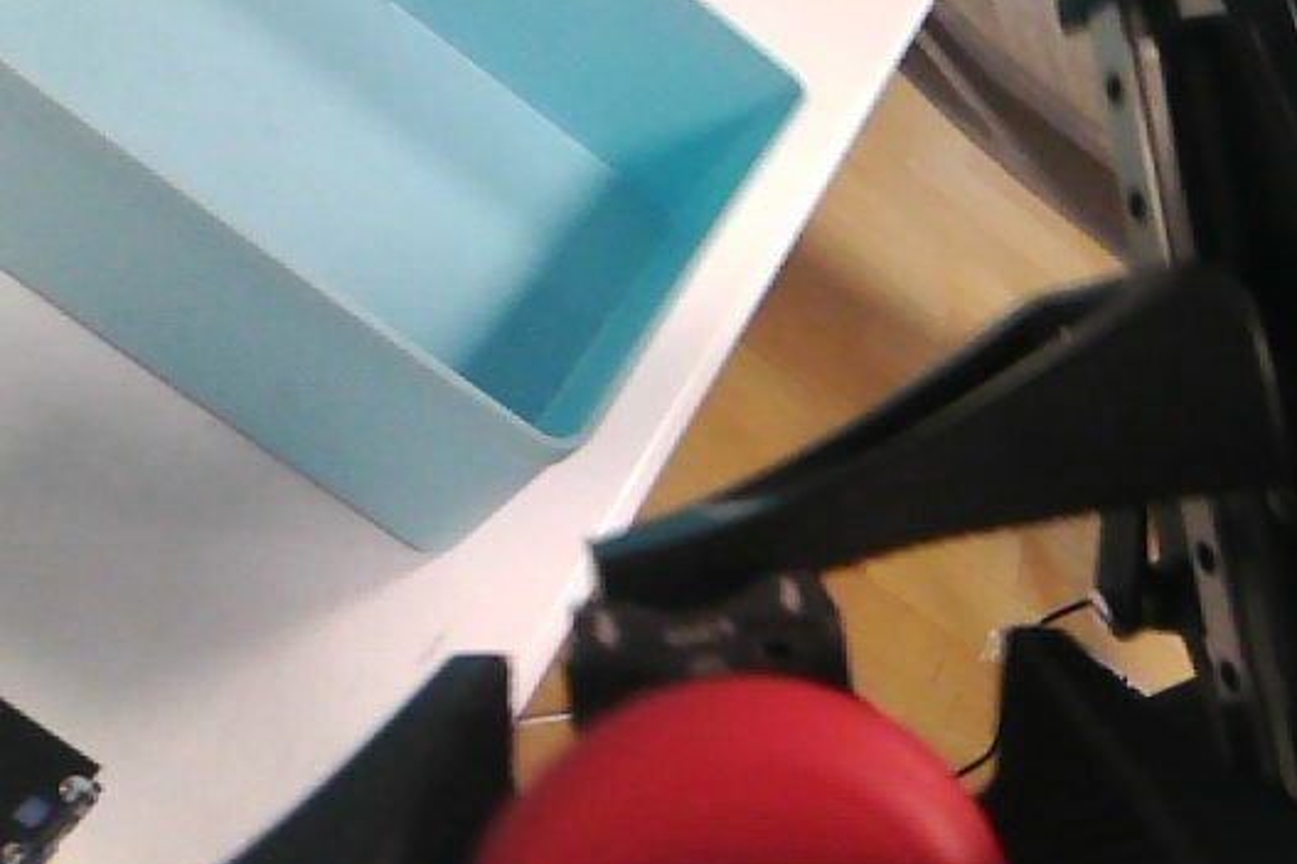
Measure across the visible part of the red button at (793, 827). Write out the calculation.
Physical span ≈ 3.9 cm
Edge pixels: (495, 827), (988, 827)
Span in the image = 988 − 495 = 493 px
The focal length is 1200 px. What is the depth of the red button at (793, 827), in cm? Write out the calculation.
Depth = focal length × physical span / span in the image = 1200 × 3.9 / 493 = 9.5 cm
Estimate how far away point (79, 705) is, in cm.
33.7
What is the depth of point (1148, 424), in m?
0.156
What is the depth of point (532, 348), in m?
0.481
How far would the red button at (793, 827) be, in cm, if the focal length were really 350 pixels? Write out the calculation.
Depth = focal length × physical span / span in the image = 350 × 3.9 / 493 = 2.8 cm
